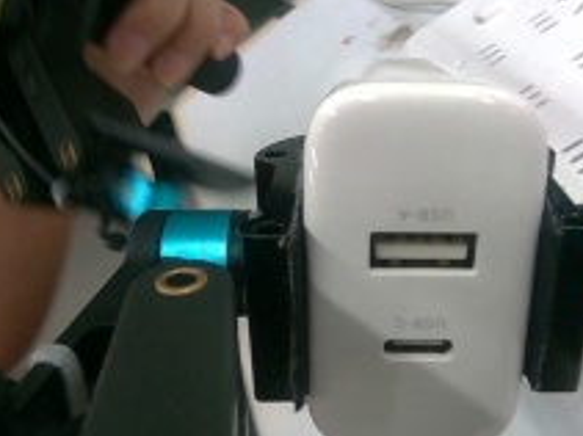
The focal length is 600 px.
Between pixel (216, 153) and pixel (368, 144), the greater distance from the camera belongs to pixel (216, 153).
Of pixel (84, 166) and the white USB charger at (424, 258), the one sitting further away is pixel (84, 166).
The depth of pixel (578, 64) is 0.216 m.
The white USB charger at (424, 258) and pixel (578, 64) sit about 0.168 m from each other.
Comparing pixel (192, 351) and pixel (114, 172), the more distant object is pixel (114, 172).
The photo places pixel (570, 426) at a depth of 0.166 m.
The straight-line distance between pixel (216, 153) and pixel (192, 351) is 0.378 m.
